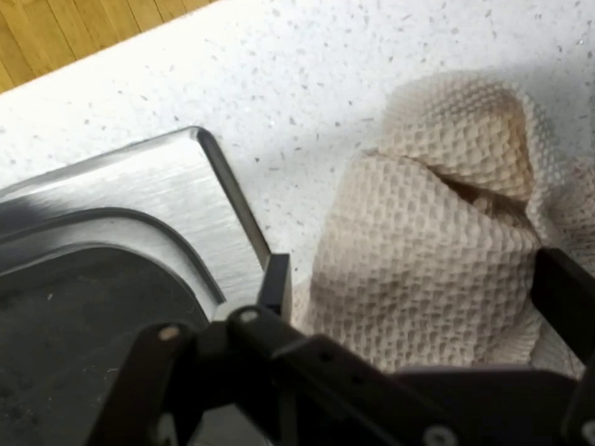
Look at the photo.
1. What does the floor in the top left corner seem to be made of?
It seems to be made of wood.
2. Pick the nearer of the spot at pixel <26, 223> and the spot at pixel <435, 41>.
The closer one is the spot at pixel <435, 41>.
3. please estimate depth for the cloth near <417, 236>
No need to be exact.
Depth: 15 cm.
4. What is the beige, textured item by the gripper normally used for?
Wiping and cleaning surfaces
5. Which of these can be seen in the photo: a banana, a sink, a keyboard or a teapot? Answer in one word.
Sink
